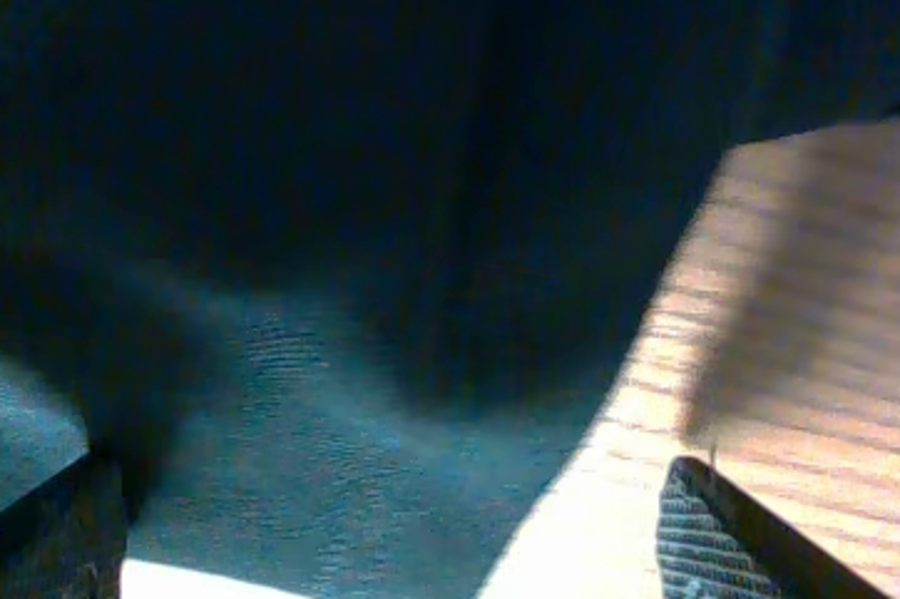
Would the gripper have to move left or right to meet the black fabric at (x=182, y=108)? left
